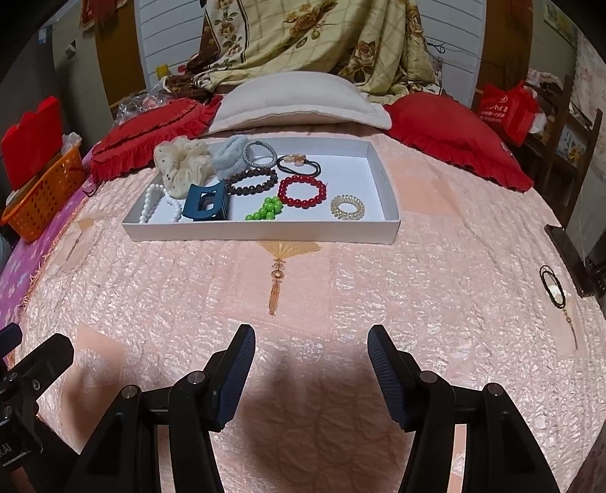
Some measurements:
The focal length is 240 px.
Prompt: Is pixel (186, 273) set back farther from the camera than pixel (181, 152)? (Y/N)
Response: N

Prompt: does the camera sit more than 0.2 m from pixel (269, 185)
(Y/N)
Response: Y

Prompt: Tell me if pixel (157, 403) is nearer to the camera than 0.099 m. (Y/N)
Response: Y

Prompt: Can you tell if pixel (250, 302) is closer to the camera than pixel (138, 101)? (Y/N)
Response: Y

